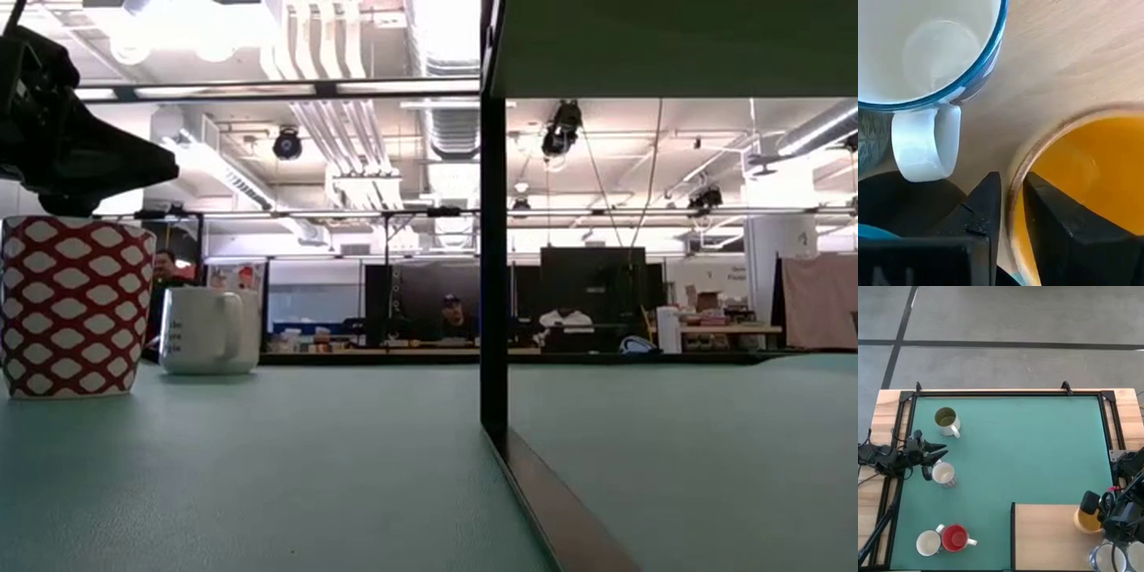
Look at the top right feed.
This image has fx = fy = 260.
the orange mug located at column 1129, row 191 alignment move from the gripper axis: right by 69 mm and down by 23 mm
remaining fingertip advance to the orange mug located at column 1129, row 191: 35 mm
